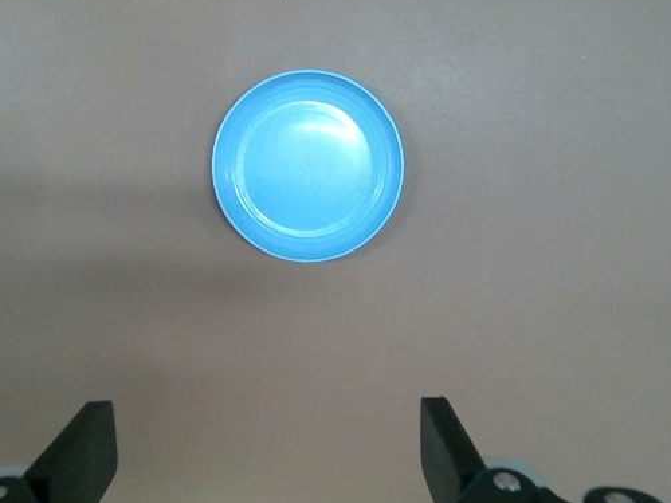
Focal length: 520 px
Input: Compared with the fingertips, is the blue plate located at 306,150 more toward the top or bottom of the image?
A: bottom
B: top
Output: B
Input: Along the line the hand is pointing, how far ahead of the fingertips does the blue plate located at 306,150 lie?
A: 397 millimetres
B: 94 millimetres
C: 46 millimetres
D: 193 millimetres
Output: A
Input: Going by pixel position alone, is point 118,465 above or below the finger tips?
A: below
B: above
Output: A
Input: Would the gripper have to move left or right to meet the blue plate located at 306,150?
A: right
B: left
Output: A
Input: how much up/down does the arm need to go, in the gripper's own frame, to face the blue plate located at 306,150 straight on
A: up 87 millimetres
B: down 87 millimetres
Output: A
